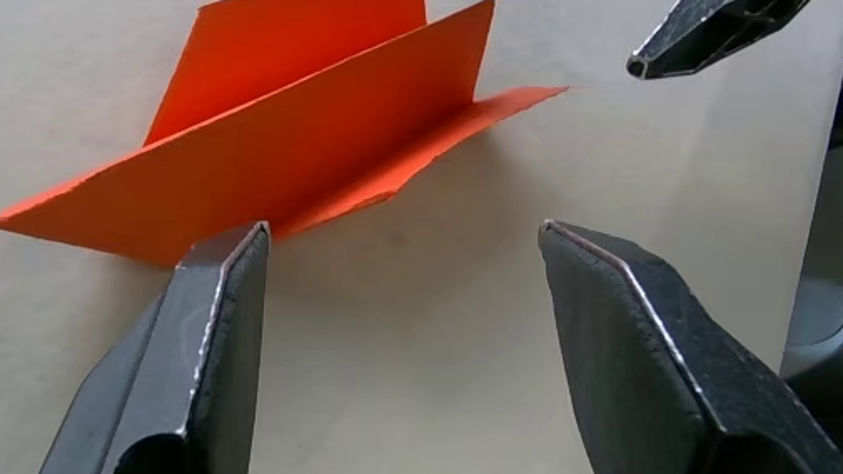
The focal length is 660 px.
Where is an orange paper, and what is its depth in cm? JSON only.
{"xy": [316, 89], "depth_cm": 14.6}
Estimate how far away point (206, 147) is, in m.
0.134
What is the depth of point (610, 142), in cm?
21.9
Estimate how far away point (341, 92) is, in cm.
15.3
